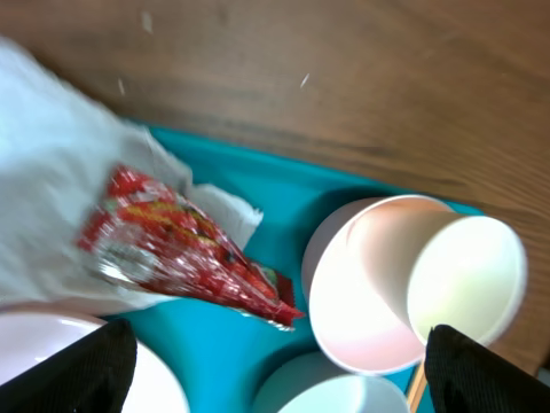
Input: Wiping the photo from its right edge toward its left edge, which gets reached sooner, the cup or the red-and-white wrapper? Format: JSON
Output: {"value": "the cup"}
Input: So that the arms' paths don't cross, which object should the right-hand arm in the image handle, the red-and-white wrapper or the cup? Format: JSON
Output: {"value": "the cup"}
